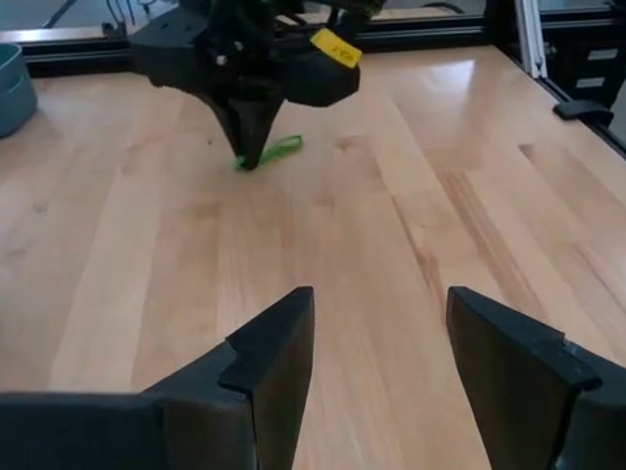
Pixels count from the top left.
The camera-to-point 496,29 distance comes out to 56 cm.
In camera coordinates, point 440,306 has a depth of 27 cm.
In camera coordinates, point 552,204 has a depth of 33 cm.
